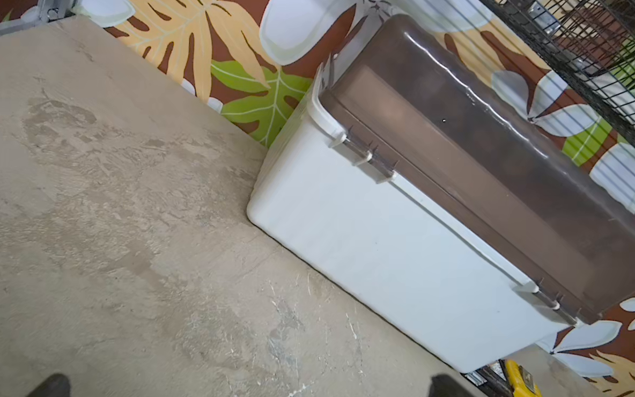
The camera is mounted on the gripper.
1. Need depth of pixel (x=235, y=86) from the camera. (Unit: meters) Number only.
0.508
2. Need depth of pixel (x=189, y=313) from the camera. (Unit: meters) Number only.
0.252
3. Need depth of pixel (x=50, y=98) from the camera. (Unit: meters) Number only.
0.285
